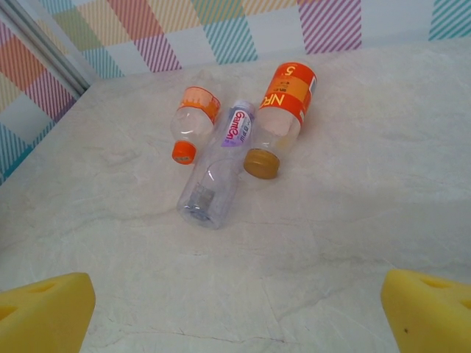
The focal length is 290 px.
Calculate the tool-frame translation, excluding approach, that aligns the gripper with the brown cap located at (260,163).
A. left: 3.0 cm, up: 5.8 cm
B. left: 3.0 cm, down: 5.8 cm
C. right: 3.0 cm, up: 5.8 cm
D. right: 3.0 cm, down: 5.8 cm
D
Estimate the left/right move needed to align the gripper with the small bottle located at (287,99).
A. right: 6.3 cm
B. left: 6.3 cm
A
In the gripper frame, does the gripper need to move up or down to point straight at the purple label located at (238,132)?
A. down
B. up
A
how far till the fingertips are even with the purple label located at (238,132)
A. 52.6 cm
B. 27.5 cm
B
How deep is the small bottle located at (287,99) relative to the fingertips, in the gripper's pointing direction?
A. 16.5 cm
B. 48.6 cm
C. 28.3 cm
C
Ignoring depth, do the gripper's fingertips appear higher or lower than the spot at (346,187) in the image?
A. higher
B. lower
B
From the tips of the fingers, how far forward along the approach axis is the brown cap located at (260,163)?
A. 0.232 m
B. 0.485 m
A
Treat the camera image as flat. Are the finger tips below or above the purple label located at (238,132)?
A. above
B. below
B
